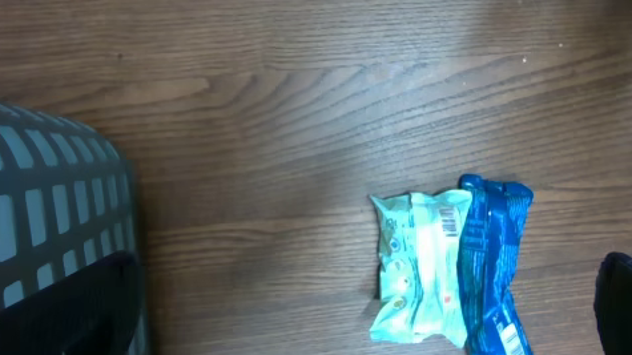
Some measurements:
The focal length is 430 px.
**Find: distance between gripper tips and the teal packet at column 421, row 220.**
Approx. 0.267 m

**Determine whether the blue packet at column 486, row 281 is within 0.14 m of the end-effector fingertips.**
No

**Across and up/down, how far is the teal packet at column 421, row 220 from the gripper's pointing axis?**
0.048 m right, 0.154 m down

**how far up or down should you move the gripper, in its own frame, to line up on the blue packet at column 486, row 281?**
0.196 m down

